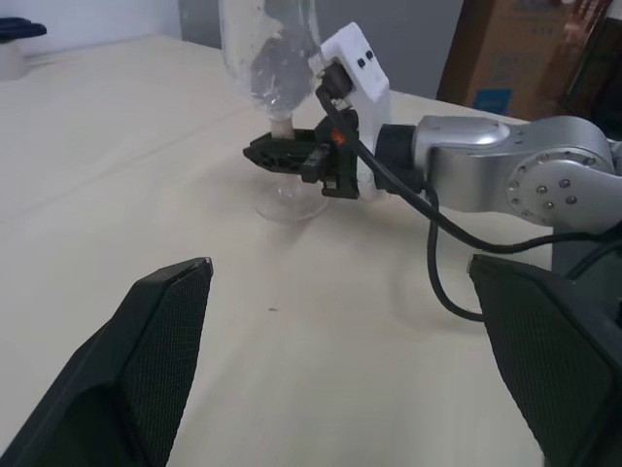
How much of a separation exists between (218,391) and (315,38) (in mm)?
208

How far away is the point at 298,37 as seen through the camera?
8.84 inches

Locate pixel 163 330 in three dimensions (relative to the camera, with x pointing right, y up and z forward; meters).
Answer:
(-0.028, -0.018, 0.072)

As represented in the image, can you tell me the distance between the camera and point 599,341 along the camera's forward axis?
61mm

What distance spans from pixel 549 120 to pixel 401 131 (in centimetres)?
9.3

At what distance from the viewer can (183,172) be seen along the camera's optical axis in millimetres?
360

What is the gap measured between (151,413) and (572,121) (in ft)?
0.897

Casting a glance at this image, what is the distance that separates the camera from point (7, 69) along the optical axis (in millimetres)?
517

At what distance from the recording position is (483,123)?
251mm

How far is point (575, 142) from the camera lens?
0.217 meters

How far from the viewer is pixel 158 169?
359 millimetres

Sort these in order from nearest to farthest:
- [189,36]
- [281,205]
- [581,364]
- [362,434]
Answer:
[581,364] → [362,434] → [281,205] → [189,36]

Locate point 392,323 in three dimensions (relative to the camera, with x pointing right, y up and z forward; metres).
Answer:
(0.052, -0.057, 0.244)

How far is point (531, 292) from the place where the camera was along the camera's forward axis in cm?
7.6

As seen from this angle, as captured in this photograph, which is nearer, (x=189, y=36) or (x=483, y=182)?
(x=483, y=182)

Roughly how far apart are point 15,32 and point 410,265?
64.1cm

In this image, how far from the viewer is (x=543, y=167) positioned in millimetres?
220

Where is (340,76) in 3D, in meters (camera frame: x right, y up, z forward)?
(0.018, 0.094, 0.226)

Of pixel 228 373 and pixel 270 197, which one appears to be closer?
pixel 228 373

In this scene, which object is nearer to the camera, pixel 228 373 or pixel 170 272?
pixel 170 272

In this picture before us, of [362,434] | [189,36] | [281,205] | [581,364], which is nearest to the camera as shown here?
[581,364]

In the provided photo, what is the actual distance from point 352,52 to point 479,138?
0.313 feet

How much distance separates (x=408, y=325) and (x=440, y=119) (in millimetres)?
140
